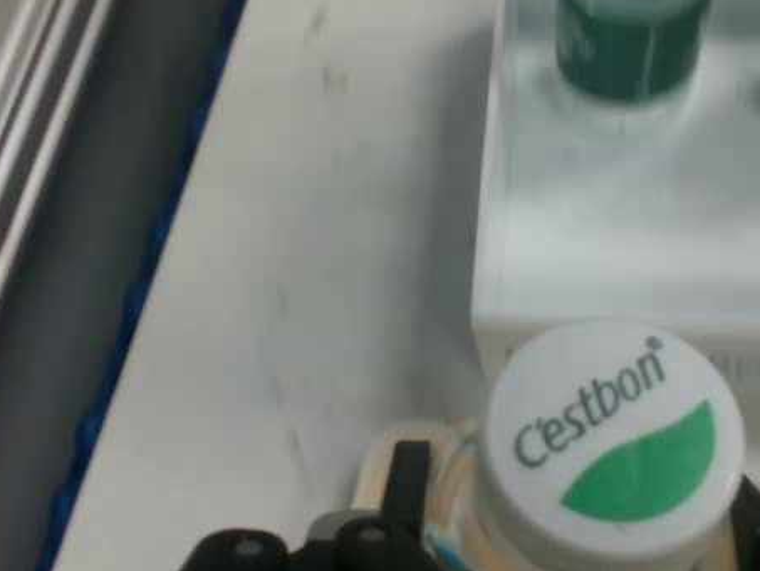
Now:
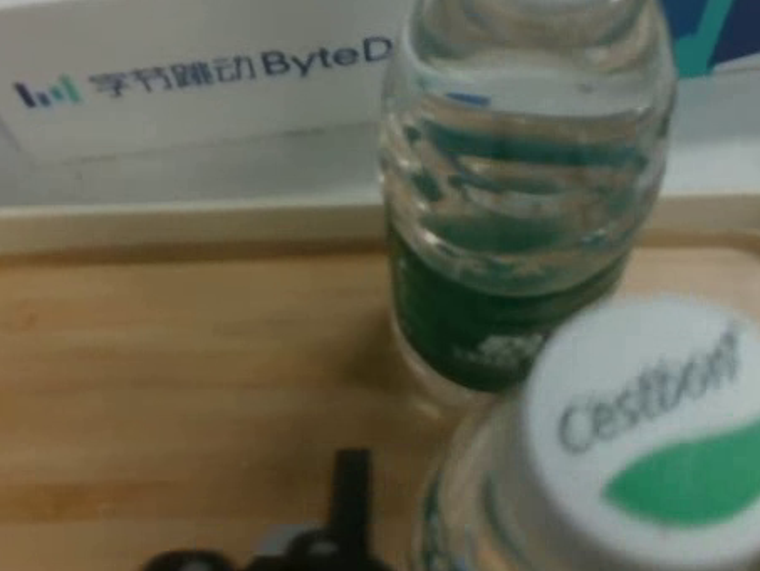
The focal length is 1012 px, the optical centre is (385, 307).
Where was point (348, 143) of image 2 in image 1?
out of view
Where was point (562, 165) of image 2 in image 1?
out of view
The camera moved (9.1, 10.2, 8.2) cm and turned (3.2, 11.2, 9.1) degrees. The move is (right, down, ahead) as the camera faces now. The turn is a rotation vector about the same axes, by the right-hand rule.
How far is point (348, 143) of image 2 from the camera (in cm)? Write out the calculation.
In image 1: out of view, so can't triangulate
Depth by eye ≈ 34.4 cm
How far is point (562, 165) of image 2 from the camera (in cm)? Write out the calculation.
In image 1: out of view, so can't triangulate
Depth by eye ≈ 18.3 cm
